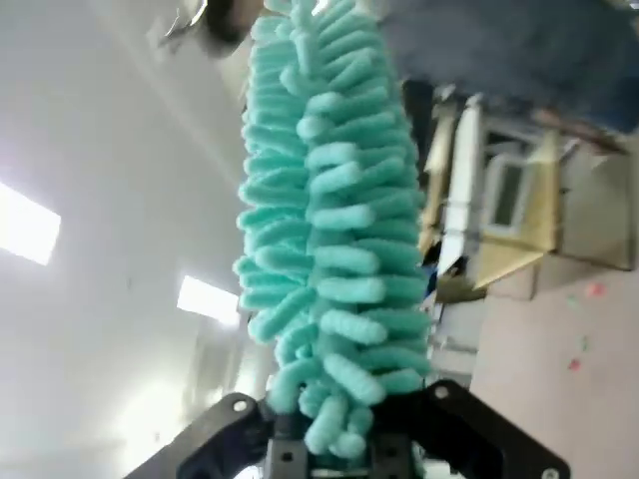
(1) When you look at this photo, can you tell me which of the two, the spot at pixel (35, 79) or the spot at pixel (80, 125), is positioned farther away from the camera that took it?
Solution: spot at pixel (80, 125)
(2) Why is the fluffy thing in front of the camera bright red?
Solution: It isn't red; it is turquoise.
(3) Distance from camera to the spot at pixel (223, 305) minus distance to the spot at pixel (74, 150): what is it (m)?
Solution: 1.749
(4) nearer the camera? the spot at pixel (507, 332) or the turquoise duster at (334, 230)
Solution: turquoise duster at (334, 230)
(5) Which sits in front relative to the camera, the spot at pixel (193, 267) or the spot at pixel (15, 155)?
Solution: spot at pixel (15, 155)
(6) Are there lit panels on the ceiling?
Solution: Yes, bright rectangular lights can be seen on the ceiling.
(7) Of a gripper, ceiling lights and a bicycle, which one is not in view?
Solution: Bicycle
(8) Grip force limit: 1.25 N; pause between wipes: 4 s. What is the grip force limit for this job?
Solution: The grip force limit is 1.25 N.
